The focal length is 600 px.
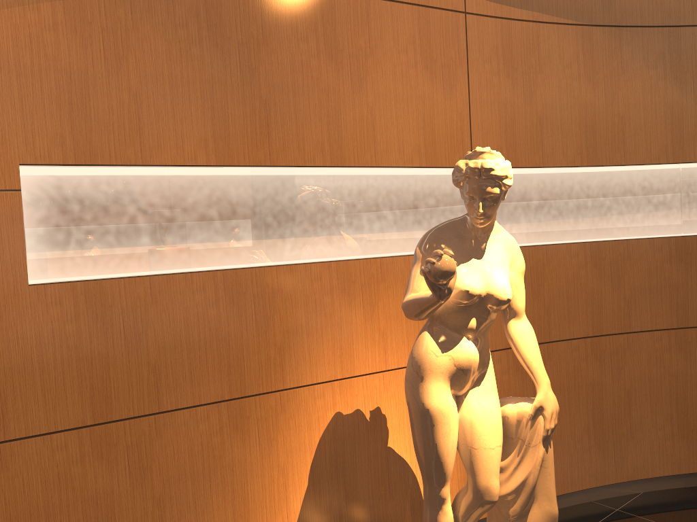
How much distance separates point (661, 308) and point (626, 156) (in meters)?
0.87

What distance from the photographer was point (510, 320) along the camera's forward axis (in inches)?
88.6

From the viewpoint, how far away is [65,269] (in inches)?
82.3

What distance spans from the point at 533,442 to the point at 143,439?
1.43 metres

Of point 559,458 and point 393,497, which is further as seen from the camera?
point 559,458

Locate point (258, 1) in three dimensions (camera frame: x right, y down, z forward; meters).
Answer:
(-0.36, -1.04, 2.41)

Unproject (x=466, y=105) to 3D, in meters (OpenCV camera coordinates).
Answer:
(0.57, -0.76, 2.93)

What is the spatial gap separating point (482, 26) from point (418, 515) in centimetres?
237

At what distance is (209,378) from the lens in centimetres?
234

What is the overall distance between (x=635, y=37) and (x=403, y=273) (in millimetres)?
1882

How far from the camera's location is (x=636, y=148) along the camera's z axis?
130 inches

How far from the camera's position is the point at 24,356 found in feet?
6.66

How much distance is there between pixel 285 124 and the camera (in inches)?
97.4

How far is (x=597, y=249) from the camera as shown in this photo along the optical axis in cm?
326

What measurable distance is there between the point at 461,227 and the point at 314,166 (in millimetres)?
713

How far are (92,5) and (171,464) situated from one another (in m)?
1.69

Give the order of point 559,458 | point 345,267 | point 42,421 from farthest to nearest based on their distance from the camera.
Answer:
point 559,458
point 345,267
point 42,421

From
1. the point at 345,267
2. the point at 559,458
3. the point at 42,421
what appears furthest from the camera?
the point at 559,458

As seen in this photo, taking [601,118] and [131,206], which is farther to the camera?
[601,118]

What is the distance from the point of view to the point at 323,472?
2.58 m

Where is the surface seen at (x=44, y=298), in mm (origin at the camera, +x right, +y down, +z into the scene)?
(-1036, 126, 2057)

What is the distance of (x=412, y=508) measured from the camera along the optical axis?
9.21 feet

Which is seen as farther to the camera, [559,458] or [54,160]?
[559,458]
